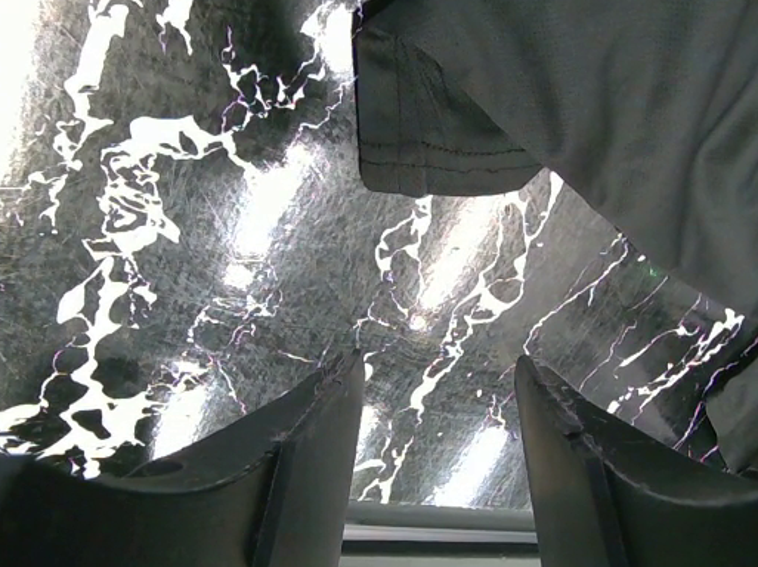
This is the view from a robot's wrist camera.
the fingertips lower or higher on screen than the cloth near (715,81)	Lower.
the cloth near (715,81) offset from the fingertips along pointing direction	137 millimeters.
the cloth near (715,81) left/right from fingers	Right by 112 millimeters.
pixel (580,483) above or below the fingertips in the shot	Below.
